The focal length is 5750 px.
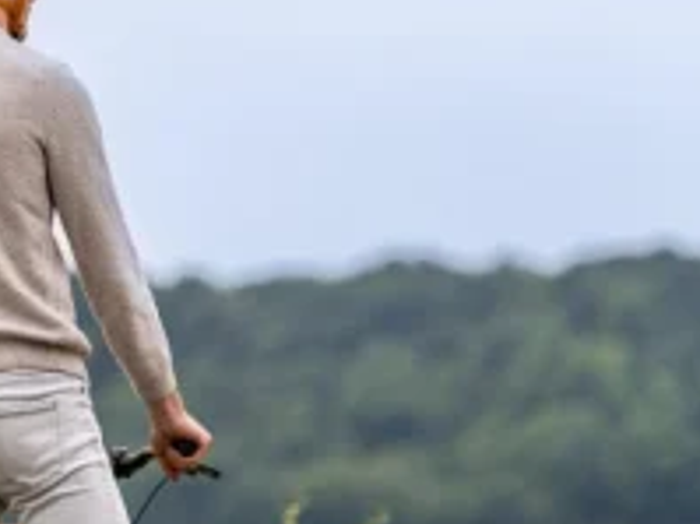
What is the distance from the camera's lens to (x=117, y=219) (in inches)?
437

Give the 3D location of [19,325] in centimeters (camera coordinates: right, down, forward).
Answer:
(-62, 12, 1079)

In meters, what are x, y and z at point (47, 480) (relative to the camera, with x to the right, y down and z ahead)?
(-0.58, 0.42, 10.93)

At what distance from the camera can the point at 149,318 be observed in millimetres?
11220

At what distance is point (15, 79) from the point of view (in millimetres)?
10832

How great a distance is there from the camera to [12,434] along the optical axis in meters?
10.8

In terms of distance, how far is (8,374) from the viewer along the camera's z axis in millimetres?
10820

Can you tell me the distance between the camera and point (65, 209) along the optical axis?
432 inches

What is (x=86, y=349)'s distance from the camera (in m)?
11.0

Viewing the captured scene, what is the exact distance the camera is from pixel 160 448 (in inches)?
449

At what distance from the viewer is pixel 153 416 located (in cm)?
1136
